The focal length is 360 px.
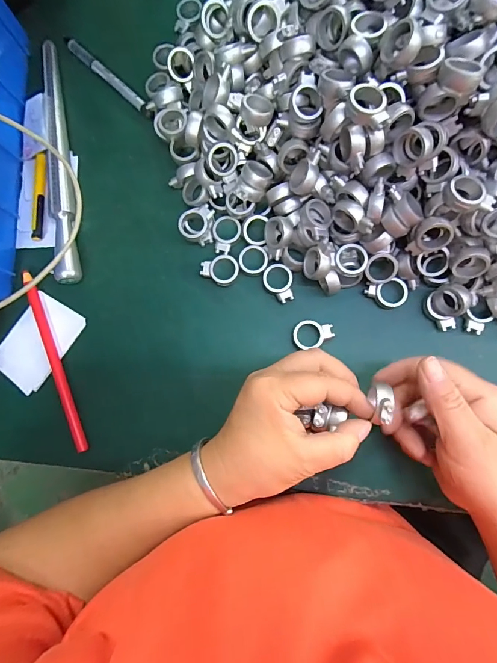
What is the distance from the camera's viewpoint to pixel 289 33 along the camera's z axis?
0.873 ft

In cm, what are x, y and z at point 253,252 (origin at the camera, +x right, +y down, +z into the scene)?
(0.4, -7.0, 32.1)

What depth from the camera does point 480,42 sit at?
0.238 metres

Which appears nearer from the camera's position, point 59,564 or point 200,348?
point 59,564

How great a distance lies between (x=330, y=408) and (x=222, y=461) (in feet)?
0.257

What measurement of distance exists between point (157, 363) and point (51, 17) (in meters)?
0.364

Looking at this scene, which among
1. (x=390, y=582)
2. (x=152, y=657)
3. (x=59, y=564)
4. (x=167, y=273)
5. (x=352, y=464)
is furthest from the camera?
(x=167, y=273)

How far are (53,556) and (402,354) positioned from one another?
295 mm

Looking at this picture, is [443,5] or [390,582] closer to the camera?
[390,582]

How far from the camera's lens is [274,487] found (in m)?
0.223

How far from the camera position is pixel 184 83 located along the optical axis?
331 millimetres

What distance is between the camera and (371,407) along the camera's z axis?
230 millimetres

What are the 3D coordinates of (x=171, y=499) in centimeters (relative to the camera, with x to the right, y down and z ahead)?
(-5.0, 10.8, 23.4)

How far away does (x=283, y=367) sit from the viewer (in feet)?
0.798

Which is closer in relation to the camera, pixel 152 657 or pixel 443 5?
pixel 152 657

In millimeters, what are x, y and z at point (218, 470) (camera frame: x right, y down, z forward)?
(-19, 87, 227)

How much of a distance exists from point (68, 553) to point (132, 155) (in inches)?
13.01

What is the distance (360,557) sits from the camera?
0.706ft

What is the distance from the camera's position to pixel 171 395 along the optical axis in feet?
1.058

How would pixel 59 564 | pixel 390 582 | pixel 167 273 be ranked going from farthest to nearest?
pixel 167 273
pixel 59 564
pixel 390 582

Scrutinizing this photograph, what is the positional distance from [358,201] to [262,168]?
89 millimetres

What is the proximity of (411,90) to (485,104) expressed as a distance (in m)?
0.049

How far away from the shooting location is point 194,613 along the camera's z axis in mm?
158
